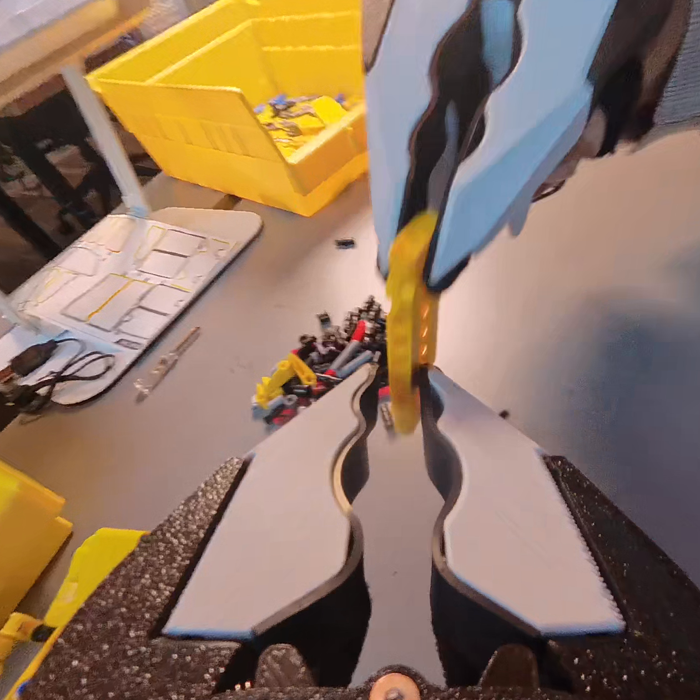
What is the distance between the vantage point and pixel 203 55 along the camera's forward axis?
58.1 centimetres

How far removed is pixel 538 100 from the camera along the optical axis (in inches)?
4.77

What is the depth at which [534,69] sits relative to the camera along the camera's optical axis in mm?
125

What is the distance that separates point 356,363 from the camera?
25.9 centimetres

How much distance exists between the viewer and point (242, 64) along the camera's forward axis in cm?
60.9

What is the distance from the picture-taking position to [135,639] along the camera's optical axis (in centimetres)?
6.1

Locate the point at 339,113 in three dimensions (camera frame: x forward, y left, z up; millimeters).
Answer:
(502, 3, 232)

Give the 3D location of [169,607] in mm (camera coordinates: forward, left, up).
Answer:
(65, 26, -39)

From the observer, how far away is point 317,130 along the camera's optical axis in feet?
1.69

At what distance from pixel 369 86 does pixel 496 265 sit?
0.577 ft

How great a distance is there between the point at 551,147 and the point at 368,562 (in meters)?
0.17

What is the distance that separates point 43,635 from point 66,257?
348 millimetres

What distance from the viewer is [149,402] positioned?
0.32 meters

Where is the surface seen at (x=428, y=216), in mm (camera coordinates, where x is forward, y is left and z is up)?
(131, -24, 36)

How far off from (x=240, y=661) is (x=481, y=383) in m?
0.20

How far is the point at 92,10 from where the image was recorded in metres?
0.34
